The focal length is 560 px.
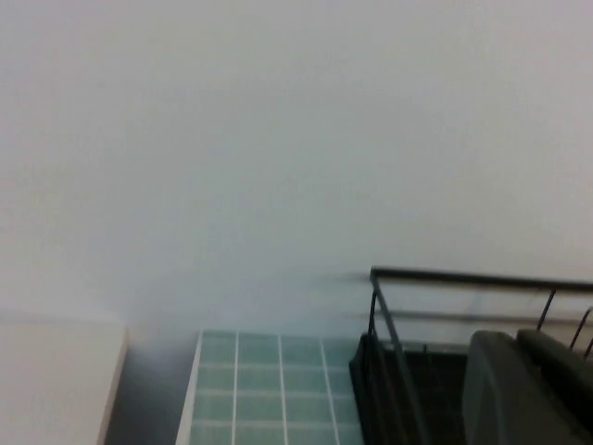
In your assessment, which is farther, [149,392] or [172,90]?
[149,392]

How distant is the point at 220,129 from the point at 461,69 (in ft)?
0.76

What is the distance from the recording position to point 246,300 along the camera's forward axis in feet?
2.12

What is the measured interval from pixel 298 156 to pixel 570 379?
480 mm

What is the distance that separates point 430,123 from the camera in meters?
0.55

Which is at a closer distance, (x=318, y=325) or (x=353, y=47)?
(x=353, y=47)

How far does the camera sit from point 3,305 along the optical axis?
639 mm

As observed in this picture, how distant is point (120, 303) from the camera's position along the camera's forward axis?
2.107 ft

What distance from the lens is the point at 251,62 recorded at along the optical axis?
51.5cm

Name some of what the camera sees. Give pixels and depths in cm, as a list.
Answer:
- rack (390, 370): 61.5 cm

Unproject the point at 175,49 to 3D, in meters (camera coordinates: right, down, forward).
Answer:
(-0.110, -0.160, 0.508)

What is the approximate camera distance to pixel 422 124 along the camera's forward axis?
0.55 meters

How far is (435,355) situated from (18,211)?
1.568ft

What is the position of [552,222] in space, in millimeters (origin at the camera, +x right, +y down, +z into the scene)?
(270, -5, 605)

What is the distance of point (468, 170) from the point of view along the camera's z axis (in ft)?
1.88

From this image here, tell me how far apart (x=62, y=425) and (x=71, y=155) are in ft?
0.84

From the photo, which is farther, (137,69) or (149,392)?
(149,392)

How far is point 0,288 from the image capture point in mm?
628
